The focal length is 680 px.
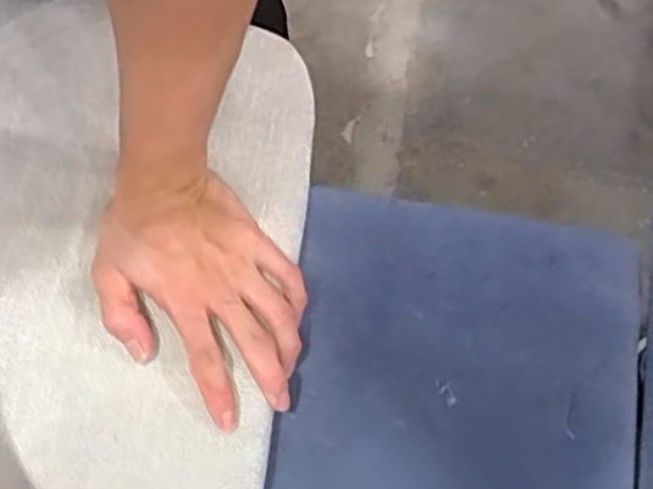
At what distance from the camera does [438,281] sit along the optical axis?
20.50 inches

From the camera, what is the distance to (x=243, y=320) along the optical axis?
459mm

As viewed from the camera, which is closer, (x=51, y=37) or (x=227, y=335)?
(x=227, y=335)

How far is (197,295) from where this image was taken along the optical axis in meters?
0.457

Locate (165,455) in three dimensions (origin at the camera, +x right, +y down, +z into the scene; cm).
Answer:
(-10.2, 13.7, 44.6)

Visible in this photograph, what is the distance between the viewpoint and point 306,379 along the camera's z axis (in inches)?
19.81

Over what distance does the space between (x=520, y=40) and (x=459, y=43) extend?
0.437 ft

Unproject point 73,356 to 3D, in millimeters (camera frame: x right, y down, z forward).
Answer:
(-163, 75, 464)

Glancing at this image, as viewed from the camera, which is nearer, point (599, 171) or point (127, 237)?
point (127, 237)

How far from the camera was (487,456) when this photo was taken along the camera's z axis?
470 millimetres

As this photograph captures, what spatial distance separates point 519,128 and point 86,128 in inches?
42.34

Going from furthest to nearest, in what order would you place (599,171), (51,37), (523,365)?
(599,171)
(51,37)
(523,365)

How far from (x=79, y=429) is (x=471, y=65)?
4.066 ft

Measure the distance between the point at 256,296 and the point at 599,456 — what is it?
27.1 centimetres

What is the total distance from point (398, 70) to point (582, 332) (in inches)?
41.50

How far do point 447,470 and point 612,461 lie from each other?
0.121 metres

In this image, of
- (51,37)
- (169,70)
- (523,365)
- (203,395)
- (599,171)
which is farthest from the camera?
(599,171)

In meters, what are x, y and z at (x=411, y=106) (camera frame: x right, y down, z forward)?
(0.182, -0.284, 1.428)

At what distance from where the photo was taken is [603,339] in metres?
0.498

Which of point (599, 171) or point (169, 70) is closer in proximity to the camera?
point (169, 70)

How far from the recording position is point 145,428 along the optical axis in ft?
1.478

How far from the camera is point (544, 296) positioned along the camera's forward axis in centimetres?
51.1

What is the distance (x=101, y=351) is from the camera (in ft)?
1.526
